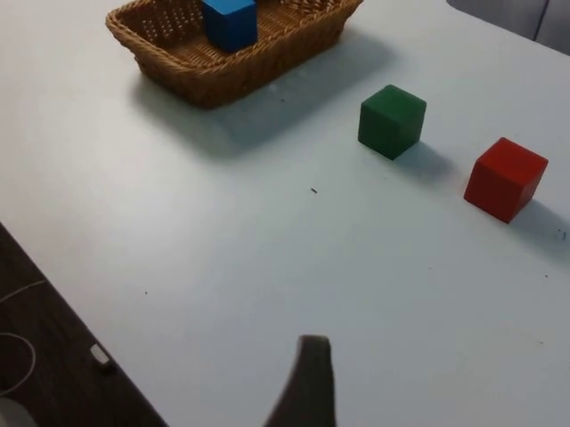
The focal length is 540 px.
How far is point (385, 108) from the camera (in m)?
0.56
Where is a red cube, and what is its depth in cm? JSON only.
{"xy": [505, 178], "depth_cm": 49.5}
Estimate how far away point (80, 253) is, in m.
0.50
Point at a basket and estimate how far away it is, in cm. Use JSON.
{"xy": [223, 63], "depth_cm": 58.2}
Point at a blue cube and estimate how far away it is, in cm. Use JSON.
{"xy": [230, 21], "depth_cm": 67.4}
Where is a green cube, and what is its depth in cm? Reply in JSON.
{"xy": [392, 120], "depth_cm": 55.4}
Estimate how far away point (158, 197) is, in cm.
54.9
